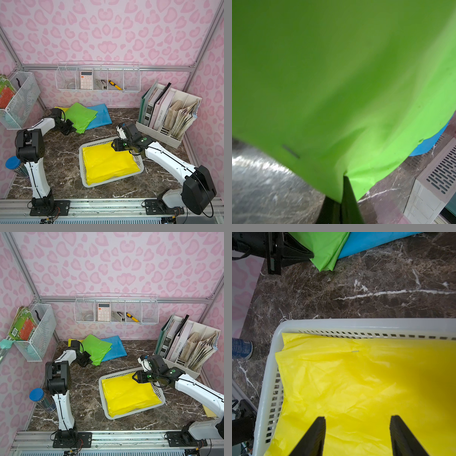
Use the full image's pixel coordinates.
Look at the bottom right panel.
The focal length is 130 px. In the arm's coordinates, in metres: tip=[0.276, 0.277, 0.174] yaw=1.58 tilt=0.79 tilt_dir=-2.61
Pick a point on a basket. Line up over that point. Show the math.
Basket: at (373, 322)
Going straight down, the gripper lands at: (384, 405)
Error right in the image: about -0.003 m
Error up in the image: about 0.093 m
Image right, in the arm's axes = (cos(yaw), sin(yaw)) = (cos(1.58), sin(1.58)) = (-0.009, 1.000)
Image up, in the arm's axes = (-sin(yaw), cos(yaw)) = (-1.000, -0.009)
Move = error right * image right + error up * image up = -0.003 * (-0.009, 1.000) + 0.093 * (-1.000, -0.009) = (-0.093, -0.004) m
Target = tip + move = (0.276, 0.277) + (-0.093, -0.004) = (0.183, 0.273) m
Length of the move = sqrt((-0.093)^2 + (-0.004)^2) = 0.093 m
Lined up before moving (within 0.02 m)? 0.093 >= 0.02, so no
